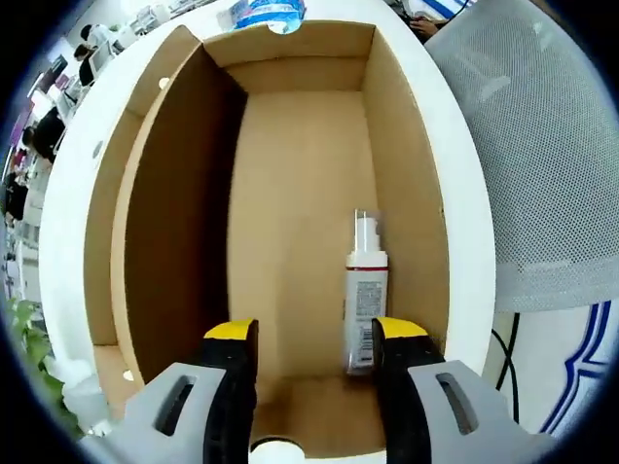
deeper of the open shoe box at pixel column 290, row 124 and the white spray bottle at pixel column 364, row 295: The open shoe box.
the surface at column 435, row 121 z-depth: 7.0 inches.
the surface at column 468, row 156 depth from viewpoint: 6.7 inches.
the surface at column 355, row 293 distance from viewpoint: 5.0 inches.
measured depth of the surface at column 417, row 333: 3.2 inches.
